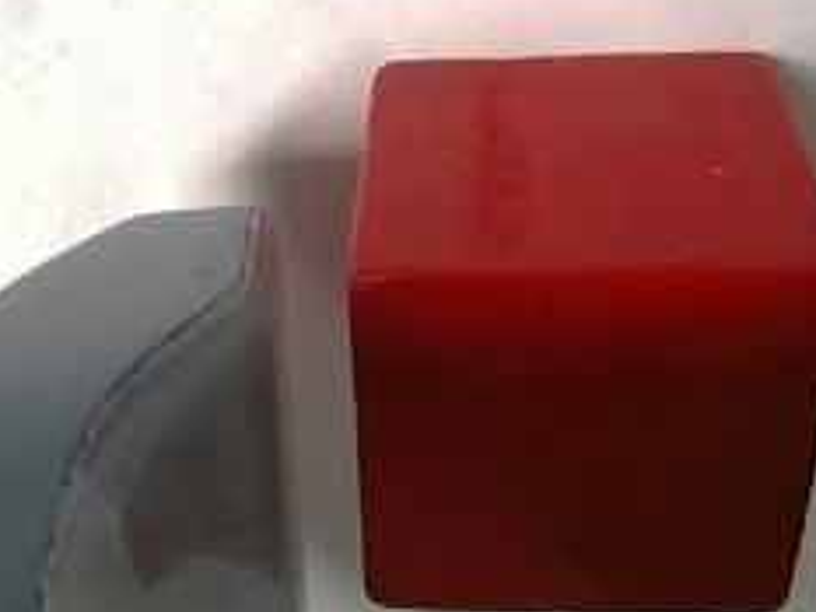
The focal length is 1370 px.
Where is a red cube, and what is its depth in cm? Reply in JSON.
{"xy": [597, 250], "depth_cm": 11.1}
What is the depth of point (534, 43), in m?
0.140
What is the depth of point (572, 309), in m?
0.110
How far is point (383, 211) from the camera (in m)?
0.119
